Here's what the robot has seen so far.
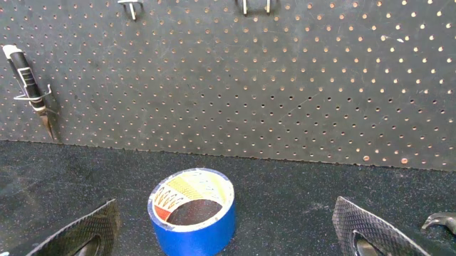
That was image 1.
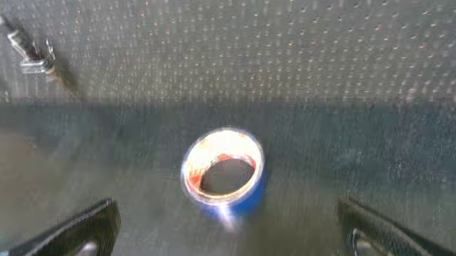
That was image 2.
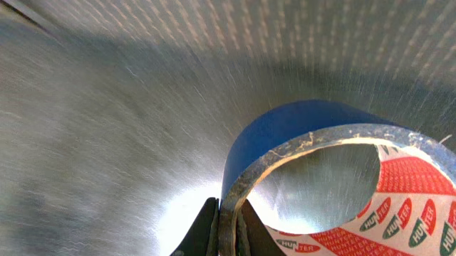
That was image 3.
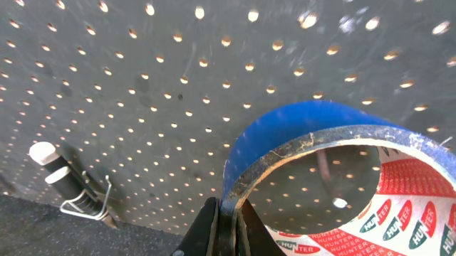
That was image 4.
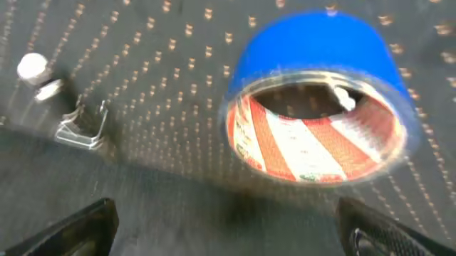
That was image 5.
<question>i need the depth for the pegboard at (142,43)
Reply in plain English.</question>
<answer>It's roughly 159 mm from the lens.</answer>
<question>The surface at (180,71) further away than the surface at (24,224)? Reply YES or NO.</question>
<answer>NO</answer>
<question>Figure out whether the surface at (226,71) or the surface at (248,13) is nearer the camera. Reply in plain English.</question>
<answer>I'd say the surface at (248,13).</answer>
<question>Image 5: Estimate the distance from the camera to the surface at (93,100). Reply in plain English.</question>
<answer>Approximately 231 mm.</answer>
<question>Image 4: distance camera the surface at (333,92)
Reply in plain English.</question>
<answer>Maybe 132 mm.</answer>
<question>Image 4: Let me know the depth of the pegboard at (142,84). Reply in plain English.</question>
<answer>Looks like 154 mm.</answer>
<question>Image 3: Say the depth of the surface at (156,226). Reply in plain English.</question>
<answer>Looks like 235 mm.</answer>
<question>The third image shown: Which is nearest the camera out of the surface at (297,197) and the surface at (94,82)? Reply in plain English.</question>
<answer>Pretty sure it's the surface at (297,197).</answer>
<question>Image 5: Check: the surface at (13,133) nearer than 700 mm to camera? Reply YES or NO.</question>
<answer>YES</answer>
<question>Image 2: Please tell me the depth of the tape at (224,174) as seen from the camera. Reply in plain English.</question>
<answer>That's 299 mm.</answer>
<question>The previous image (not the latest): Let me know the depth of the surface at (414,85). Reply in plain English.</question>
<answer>Somewhere near 120 mm.</answer>
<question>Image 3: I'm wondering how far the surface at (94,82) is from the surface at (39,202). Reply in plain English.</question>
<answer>~148 mm</answer>
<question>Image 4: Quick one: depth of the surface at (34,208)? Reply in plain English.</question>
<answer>Maybe 354 mm.</answer>
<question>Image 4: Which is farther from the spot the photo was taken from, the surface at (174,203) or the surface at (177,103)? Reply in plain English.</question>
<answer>It would be the surface at (174,203).</answer>
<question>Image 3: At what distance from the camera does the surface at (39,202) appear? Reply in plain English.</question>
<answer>Somewhere near 260 mm.</answer>
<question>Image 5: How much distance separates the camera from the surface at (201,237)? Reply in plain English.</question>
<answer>It's about 284 mm away.</answer>
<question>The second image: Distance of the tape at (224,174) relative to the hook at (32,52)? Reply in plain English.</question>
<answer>About 374 mm apart.</answer>
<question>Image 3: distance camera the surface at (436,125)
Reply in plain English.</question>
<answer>Somewhere near 198 mm.</answer>
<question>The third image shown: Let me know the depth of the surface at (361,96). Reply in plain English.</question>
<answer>That's 211 mm.</answer>
